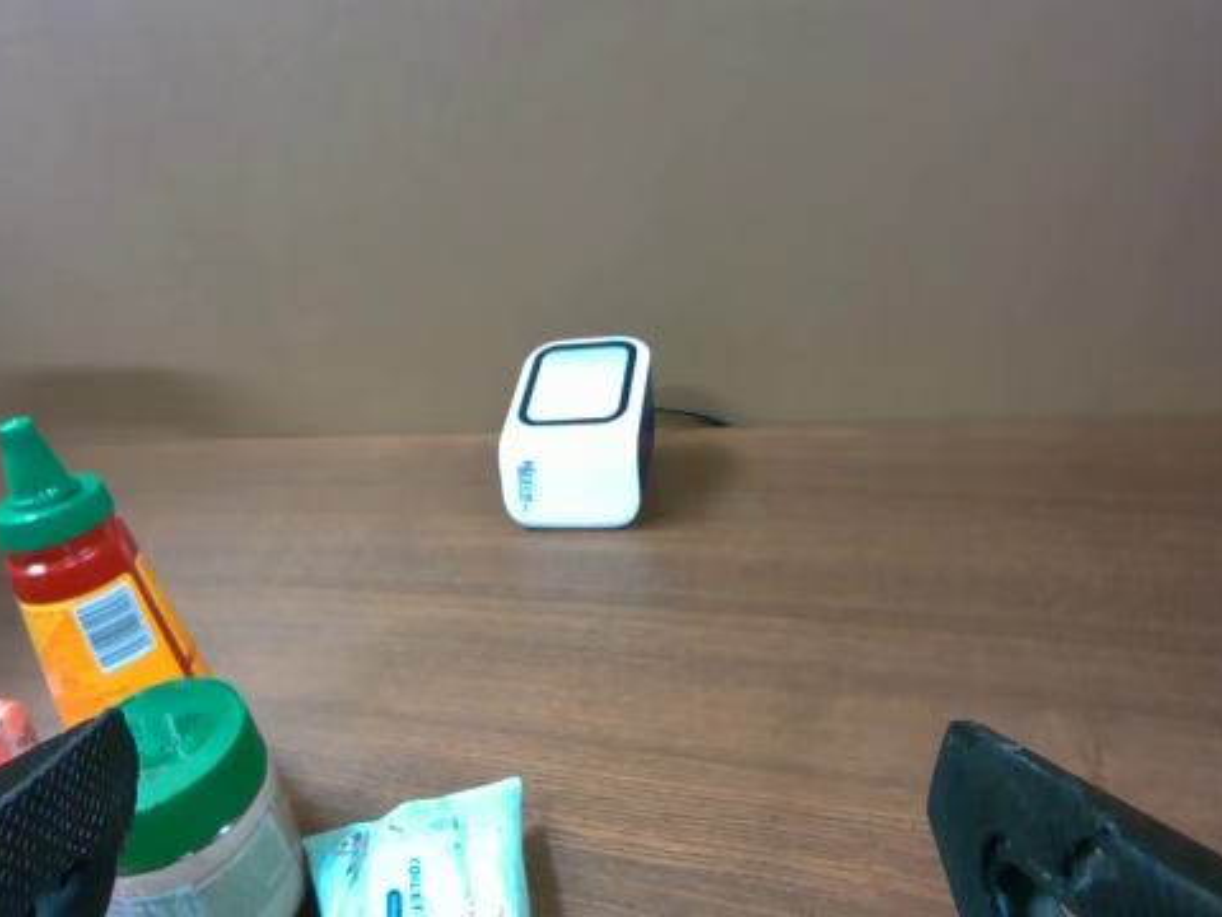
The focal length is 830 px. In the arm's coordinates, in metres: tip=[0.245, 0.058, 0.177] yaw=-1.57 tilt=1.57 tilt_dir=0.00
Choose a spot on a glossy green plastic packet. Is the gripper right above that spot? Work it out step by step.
Glossy green plastic packet: at (431, 862)
Where the gripper would land: below the image
Offset right in the image: about -0.060 m
Offset up in the image: about 0.118 m
Image right, in the arm's axes = (cos(yaw), sin(yaw)) = (cos(-1.57), sin(-1.57)) = (0.001, -1.000)
Image up, in the arm's axes = (-sin(yaw), cos(yaw)) = (1.000, 0.001)
Move = offset right * image right + offset up * image up = -0.060 * (0.001, -1.000) + 0.118 * (1.000, 0.001) = (0.118, 0.060) m
Target = tip + move = (0.245, 0.058) + (0.118, 0.060) = (0.363, 0.118) m
Length of the move = sqrt(0.118^2 + 0.060^2) = 0.132 m
Lined up (within 0.02 m)? 0.132 >= 0.02, so no
